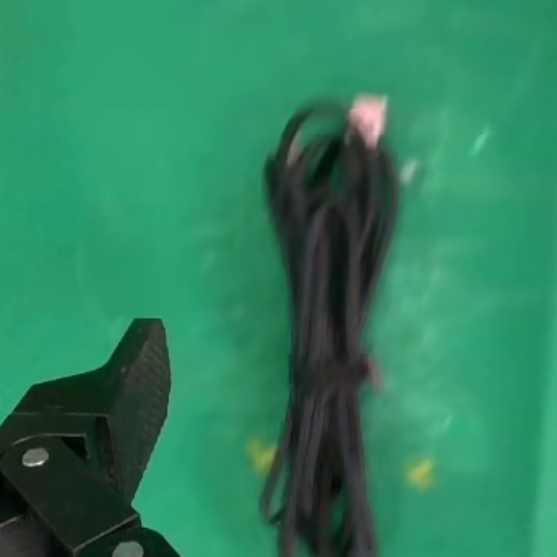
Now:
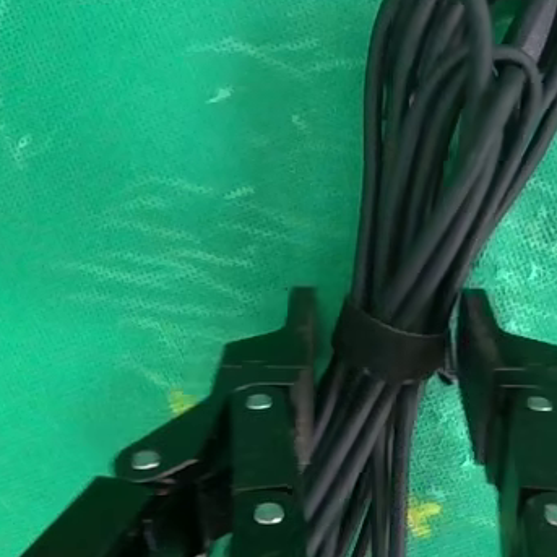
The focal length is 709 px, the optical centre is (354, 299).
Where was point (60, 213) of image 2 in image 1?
hidden
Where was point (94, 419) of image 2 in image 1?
[207, 481]
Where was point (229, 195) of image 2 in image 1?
[234, 325]
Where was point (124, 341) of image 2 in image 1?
[207, 429]
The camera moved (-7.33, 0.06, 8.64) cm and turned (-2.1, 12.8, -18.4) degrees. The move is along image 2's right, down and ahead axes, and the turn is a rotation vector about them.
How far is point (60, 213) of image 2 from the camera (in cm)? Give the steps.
Same point in image 1: hidden, so can't triangulate
Estimated depth ≈ 16.7 cm
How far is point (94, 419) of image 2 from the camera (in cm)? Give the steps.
Same point in image 1: (207, 481)
Lens distortion: small
With the camera's turn undone = (207, 481) rotated by (2.1, -12.8, 18.4) degrees = (-16, 382)
Disparity in x = -16 - 94 = -110 px
Pixels from centre = -16 - 354 = -370 px
Depth = (focal length × move right - pixels from centre × move ahead) / disparity = (709 × (-7.33) - (-370) × 8.64) / (-110) = (-5196.97 - (-3196.8)) / (-110) = -2000.17 / (-110) = 18.2 cm
